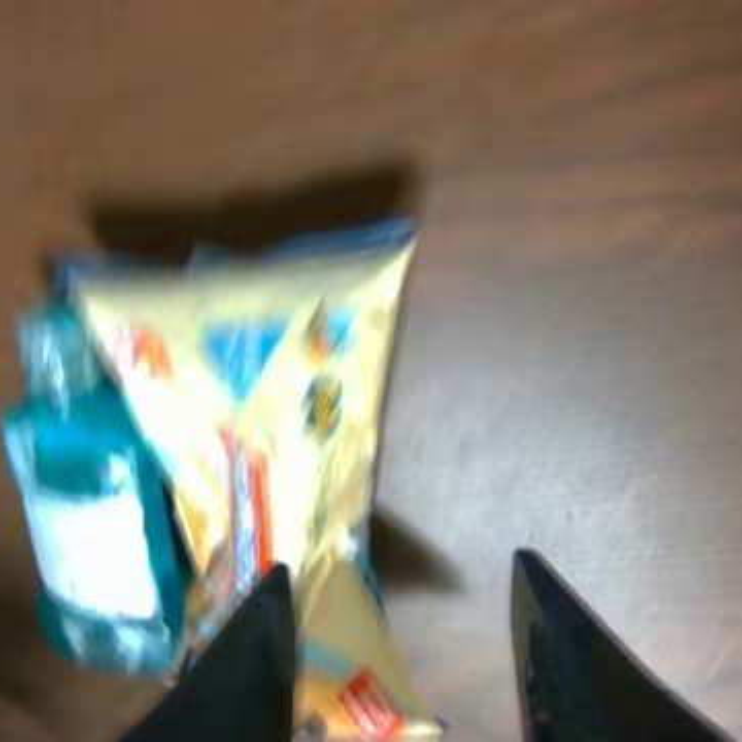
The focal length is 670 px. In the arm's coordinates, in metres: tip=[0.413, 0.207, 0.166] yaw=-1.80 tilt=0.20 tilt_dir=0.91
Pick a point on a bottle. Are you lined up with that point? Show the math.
Bottle: pixel (85, 464)
Spot straight below the gripper: (474, 308)
Offset right in the picture ≈ -0.151 m
Offset up in the picture ≈ -0.064 m
Picture right, in the arm's axes = (cos(yaw), sin(yaw)) = (cos(-1.80), sin(-1.80)) = (-0.227, -0.974)
Picture up, in the arm's axes = (-sin(yaw), cos(yaw)) = (0.974, -0.227)
Move = offset right * picture right + offset up * picture up = -0.151 * (-0.227, -0.974) + (-0.064) * (0.974, -0.227) = (-0.028, 0.162) m
Target = tip + move = (0.413, 0.207) + (-0.028, 0.162) = (0.385, 0.369) m
Length of the move = sqrt((-0.028)^2 + 0.162^2) = 0.164 m
Lined up (within 0.02 m)? 0.164 >= 0.02, so no
